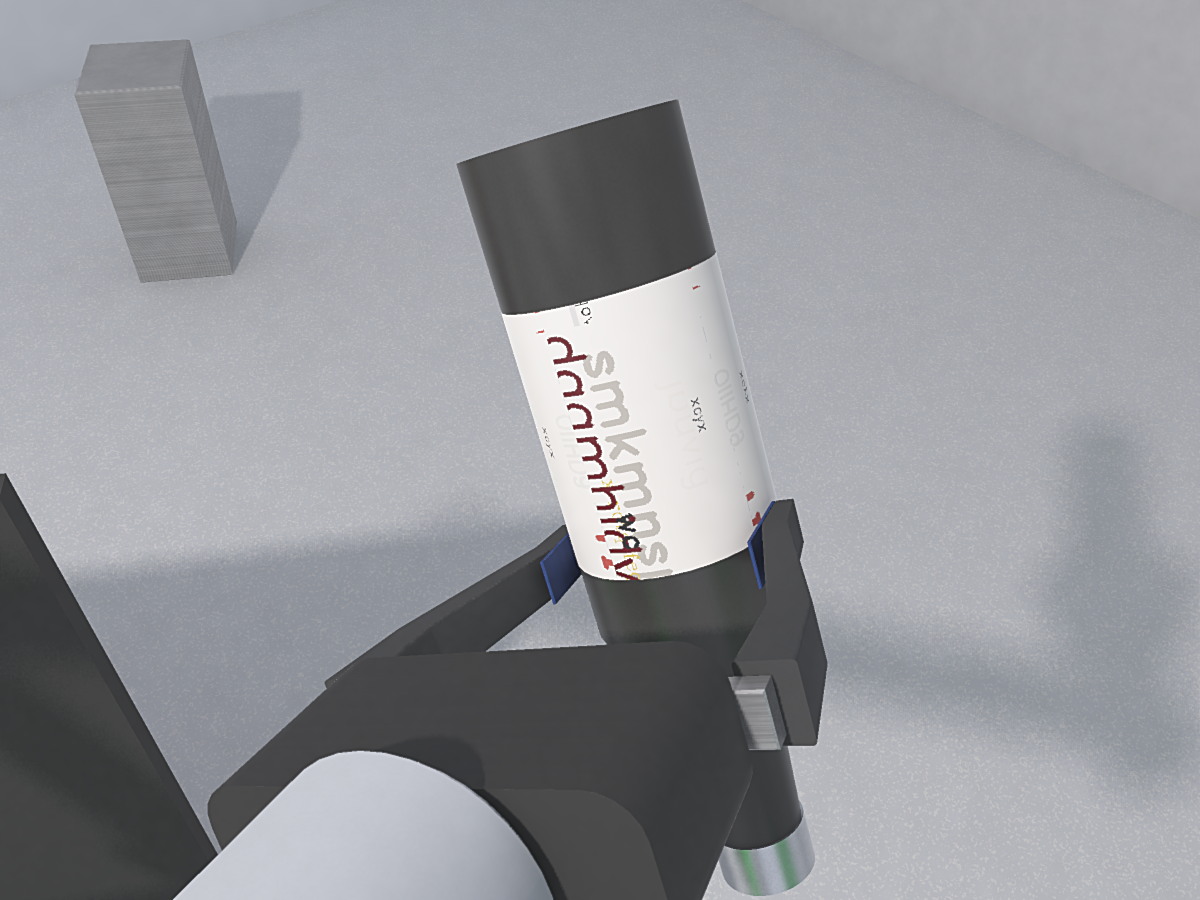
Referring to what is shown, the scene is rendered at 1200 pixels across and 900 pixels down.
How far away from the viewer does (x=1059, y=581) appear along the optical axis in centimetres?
174.0

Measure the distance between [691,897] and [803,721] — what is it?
0.04 m

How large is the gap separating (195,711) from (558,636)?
21.14 inches

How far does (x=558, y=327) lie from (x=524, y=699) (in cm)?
10.2

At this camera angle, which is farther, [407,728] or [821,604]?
[821,604]

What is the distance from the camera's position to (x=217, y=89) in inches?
109.63

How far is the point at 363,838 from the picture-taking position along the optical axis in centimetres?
15.7

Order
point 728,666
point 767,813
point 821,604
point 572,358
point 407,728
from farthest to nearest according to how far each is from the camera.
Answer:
point 821,604 → point 767,813 → point 728,666 → point 572,358 → point 407,728

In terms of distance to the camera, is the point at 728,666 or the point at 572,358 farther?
the point at 728,666

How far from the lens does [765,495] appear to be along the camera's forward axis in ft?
0.95

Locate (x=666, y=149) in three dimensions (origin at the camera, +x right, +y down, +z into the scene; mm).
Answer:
(16, -73, 261)

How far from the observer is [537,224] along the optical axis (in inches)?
10.14

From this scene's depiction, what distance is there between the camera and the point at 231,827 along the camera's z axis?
20.3 cm

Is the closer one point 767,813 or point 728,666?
point 728,666

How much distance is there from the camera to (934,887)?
138.9cm

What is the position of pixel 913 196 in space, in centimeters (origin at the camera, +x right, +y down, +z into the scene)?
(74.1, -59.9, 251.9)

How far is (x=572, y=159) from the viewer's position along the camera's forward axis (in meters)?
0.25

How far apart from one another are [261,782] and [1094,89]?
2798 millimetres

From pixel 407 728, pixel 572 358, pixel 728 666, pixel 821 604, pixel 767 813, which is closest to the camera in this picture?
pixel 407 728

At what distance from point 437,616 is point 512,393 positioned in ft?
5.74

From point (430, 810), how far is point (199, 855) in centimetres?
92.0

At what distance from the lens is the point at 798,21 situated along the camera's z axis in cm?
311.8

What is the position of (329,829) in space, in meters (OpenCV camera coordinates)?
(-0.040, 0.056, 0.158)
